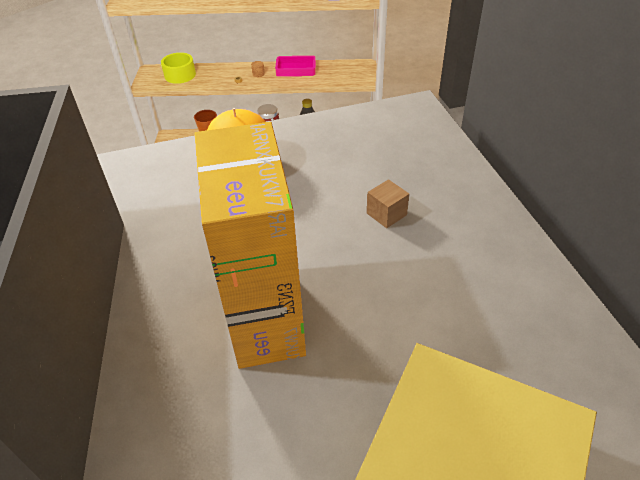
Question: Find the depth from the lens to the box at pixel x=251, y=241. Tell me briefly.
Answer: Approximately 0.378m.

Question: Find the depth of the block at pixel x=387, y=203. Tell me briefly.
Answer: Approximately 0.578m.

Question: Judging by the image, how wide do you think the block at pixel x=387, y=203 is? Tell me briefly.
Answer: roughly 0.047m

